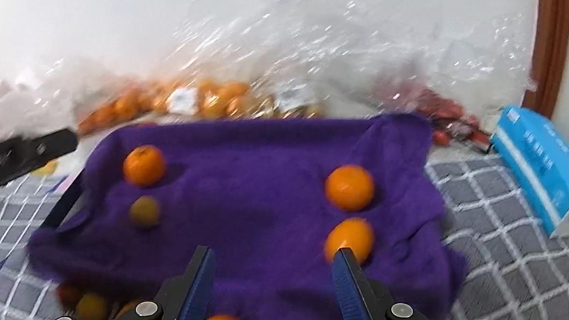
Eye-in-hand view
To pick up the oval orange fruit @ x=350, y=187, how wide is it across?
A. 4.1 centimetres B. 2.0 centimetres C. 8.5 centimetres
A
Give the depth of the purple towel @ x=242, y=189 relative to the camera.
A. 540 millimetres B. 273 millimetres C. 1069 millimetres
B
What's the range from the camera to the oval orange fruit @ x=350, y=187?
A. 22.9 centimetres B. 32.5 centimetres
A
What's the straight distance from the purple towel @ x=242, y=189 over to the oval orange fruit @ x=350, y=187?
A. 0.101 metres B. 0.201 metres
A
